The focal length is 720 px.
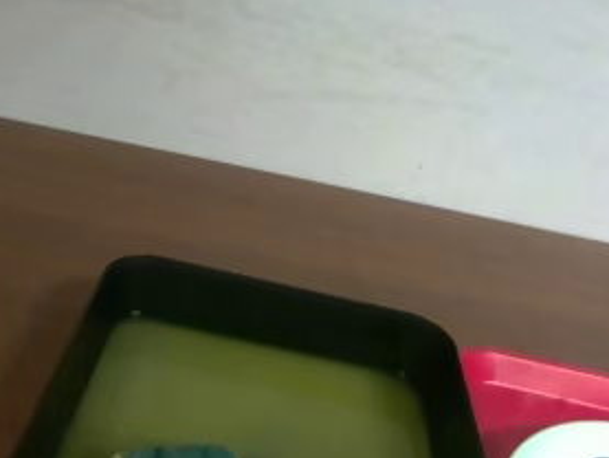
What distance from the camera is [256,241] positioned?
518 mm

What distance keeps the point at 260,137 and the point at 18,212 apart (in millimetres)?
227

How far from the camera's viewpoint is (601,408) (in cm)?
43.2

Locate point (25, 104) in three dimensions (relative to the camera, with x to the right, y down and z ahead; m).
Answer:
(-0.244, -0.108, 0.604)

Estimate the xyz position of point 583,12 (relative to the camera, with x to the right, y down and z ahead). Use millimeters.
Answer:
(212, -166, 576)

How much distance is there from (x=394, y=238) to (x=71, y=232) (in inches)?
9.91

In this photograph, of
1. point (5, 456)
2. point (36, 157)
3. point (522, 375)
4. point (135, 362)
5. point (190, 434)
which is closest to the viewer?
point (5, 456)

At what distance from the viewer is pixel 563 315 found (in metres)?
0.532

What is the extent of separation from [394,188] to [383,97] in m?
0.083

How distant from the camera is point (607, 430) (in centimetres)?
38.1

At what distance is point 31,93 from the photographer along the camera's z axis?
1.968 ft

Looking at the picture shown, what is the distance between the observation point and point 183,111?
609 mm

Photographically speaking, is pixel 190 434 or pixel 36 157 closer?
pixel 190 434

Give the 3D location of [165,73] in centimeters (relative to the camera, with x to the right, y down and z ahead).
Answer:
(-11.7, -12.9, 59.3)

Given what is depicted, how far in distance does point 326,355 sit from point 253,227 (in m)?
0.157

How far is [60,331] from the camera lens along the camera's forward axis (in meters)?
0.376

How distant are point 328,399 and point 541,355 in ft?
0.567

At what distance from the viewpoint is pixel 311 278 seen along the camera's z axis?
489 mm

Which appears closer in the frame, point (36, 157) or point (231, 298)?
point (231, 298)

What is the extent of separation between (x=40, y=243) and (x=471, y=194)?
37.7 centimetres

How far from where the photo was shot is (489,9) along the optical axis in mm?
574

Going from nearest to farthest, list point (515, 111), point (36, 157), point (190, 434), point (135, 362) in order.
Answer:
point (190, 434) < point (135, 362) < point (36, 157) < point (515, 111)

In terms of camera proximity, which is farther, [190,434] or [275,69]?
[275,69]
